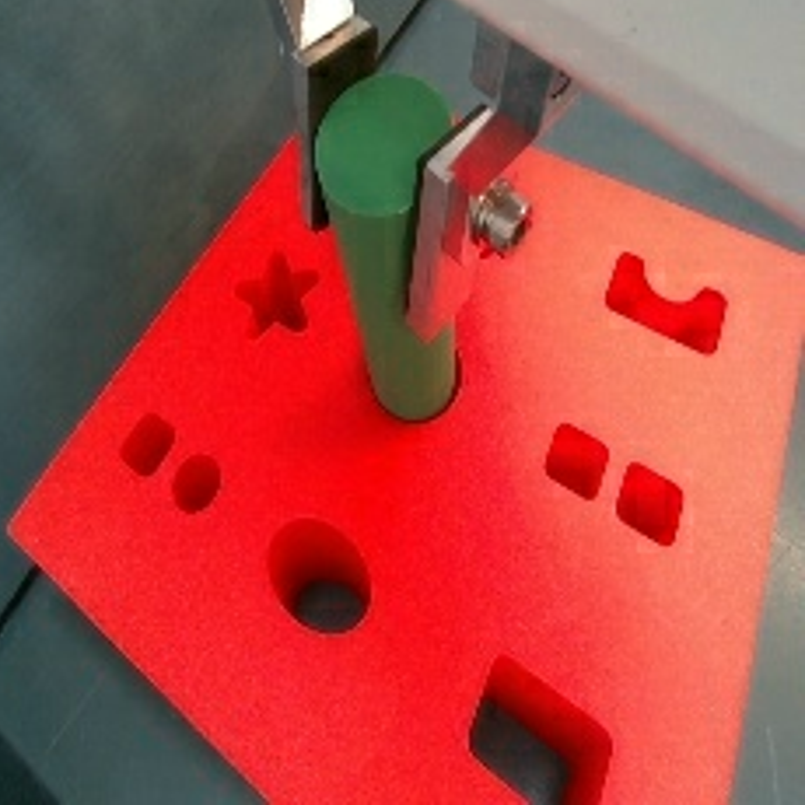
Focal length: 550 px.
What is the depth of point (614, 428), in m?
0.194
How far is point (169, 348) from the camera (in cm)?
23.1
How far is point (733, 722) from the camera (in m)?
0.152
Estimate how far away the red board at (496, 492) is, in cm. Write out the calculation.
Actual span ~ 24.6 cm
Opposite edges: (81, 426), (769, 536)
Apparent span = sqrt((769 - 81)**2 + (536 - 426)**2) = 697 px
Distance = focal length * actual span / apparent span = 550 * 24.6 / 697 = 19.4 cm
